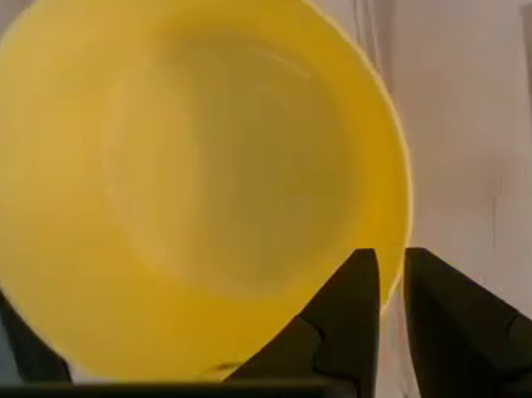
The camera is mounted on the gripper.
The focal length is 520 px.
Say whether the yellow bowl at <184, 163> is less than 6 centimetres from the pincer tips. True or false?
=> false
